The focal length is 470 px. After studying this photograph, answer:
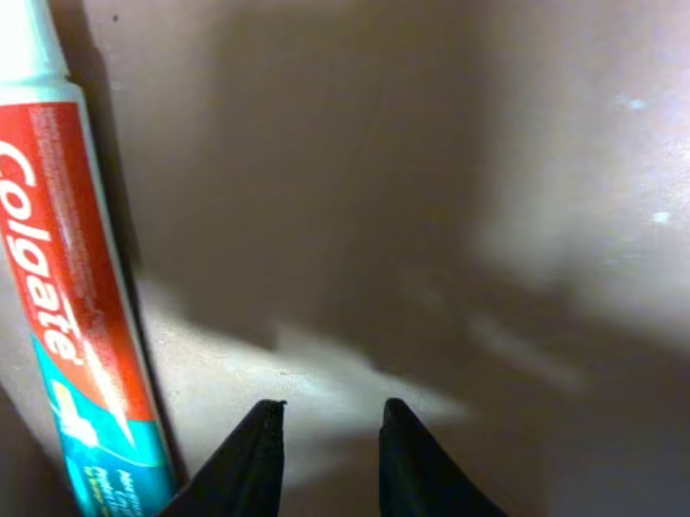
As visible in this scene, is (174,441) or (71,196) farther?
(174,441)

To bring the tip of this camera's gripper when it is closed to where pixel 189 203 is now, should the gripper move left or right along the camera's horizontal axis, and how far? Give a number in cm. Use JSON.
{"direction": "left", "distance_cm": 3.0}

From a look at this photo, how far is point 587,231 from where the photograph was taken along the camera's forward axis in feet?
0.33

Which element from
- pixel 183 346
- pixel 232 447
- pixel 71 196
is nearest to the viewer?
pixel 232 447

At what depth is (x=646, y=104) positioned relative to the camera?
0.303ft

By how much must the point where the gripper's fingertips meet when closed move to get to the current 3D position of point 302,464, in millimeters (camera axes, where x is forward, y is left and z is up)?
(28, 5, -21)

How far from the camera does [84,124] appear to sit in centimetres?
9.8

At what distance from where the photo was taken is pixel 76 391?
0.361 ft

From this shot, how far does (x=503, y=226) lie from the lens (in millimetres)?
101

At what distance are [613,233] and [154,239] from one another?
0.10m

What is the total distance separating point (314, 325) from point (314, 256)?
0.02 m

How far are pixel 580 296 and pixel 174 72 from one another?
0.10 meters

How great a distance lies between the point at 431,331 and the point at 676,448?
0.06m

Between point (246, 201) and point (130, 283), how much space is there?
38mm

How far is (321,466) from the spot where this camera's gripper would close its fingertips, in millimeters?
34

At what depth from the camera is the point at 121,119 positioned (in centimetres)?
10.4

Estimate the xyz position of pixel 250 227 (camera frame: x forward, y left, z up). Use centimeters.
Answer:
(10.7, 2.2, 0.7)

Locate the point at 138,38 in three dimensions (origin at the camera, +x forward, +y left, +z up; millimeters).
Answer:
(98, 45, 48)

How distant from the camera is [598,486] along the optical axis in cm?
11.5

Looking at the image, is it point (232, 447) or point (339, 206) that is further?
point (339, 206)

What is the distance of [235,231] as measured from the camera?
10.8 cm

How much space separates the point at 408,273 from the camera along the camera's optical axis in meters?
0.11

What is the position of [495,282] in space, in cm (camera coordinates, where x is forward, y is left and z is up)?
(10.4, -3.3, -0.5)

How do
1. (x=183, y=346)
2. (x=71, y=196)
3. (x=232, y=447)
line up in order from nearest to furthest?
(x=232, y=447)
(x=71, y=196)
(x=183, y=346)

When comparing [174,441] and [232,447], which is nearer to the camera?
[232,447]

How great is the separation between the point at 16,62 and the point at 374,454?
120mm

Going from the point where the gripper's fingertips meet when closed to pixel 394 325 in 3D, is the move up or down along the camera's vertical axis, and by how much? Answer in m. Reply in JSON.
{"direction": "up", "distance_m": 0.018}
